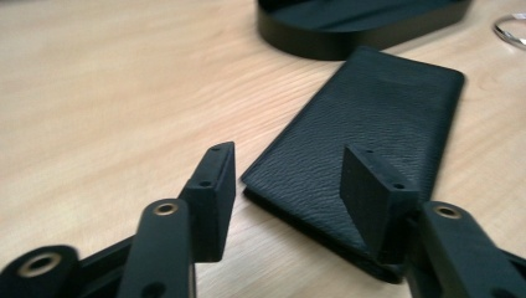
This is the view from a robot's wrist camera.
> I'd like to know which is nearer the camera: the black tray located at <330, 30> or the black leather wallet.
The black leather wallet.
